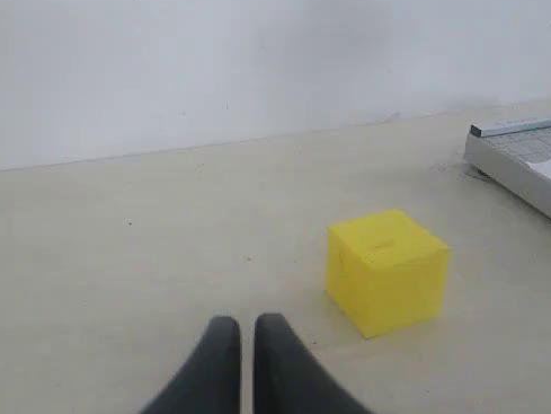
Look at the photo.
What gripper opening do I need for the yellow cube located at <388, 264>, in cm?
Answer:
9.2 centimeters wide.
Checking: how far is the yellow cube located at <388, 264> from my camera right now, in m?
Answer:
Approximately 0.361 meters.
